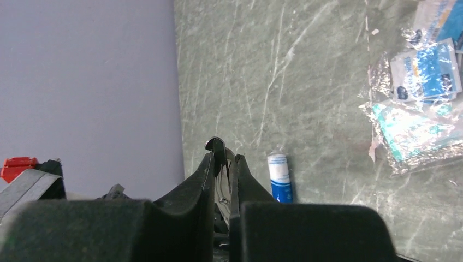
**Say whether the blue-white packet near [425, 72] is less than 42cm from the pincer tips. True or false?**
True

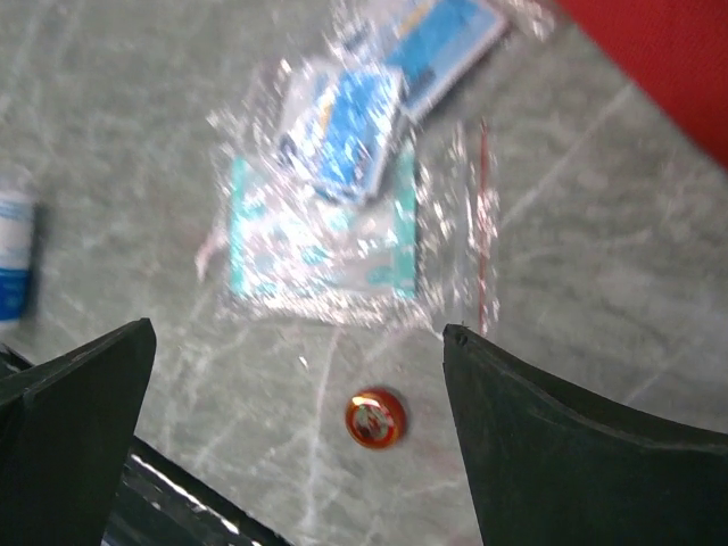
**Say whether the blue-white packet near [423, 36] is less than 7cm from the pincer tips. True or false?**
False

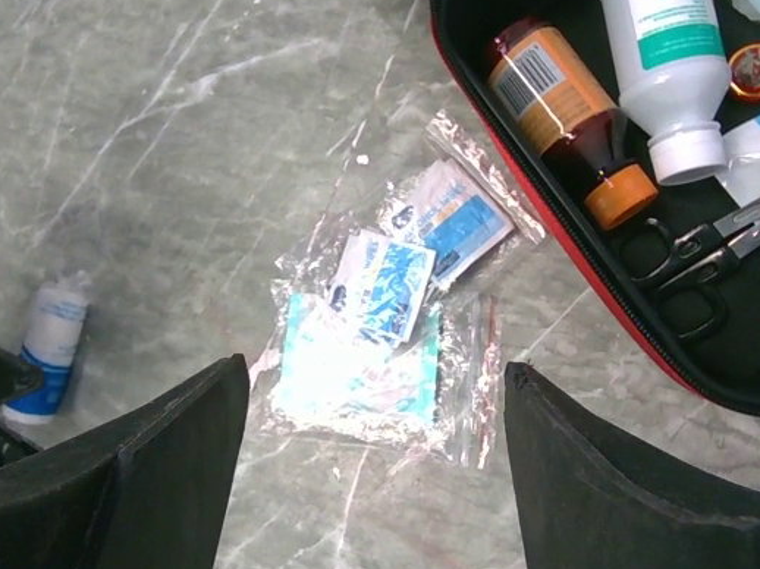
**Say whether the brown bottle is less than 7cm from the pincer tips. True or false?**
False

